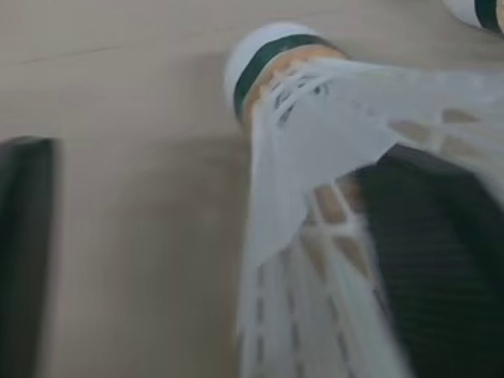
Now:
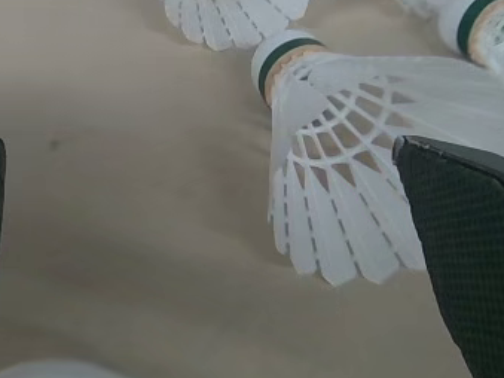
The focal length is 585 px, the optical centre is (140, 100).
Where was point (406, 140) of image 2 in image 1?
on the gripper
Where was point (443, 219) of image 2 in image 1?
on the gripper
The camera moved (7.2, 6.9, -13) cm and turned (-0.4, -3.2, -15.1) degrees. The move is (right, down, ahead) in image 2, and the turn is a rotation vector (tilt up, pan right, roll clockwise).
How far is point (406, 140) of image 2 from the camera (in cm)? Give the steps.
Match in image 1: it moves with the camera, so can't triangulate
Depth ≈ 9.9 cm
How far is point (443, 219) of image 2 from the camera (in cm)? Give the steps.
Match in image 1: it moves with the camera, so can't triangulate
Depth ≈ 8.7 cm
